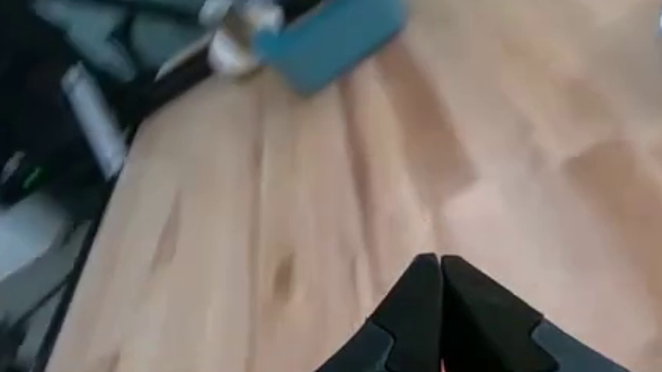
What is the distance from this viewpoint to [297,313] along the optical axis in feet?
1.090

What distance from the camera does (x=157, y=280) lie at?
459 millimetres

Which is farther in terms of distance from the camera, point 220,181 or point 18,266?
point 18,266

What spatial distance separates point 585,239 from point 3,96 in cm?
88.0

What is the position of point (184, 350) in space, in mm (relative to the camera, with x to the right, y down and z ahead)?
(-102, 116, 374)

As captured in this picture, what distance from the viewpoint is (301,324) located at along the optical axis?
12.75 inches

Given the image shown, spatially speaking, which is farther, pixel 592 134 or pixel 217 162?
pixel 217 162

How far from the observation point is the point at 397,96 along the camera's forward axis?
1.419ft

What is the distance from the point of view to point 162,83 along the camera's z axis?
2.579ft

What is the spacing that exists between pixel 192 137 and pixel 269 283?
0.317m

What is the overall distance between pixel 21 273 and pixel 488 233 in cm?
301.0

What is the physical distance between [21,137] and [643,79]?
0.878 metres

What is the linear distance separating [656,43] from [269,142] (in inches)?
13.49

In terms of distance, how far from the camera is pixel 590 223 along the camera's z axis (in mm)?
248

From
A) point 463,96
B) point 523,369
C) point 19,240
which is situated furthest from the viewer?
point 19,240

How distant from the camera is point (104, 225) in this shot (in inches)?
23.76

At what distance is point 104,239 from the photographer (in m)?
0.578

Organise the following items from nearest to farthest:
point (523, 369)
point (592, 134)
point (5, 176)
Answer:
point (523, 369) < point (592, 134) < point (5, 176)

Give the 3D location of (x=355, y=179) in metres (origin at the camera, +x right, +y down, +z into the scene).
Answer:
(0.020, -0.005, 0.389)

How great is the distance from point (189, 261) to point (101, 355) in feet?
0.321

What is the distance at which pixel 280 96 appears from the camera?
22.29 inches

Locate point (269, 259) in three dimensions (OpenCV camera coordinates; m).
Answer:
(-0.044, 0.055, 0.386)

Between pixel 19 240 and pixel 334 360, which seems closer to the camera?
pixel 334 360
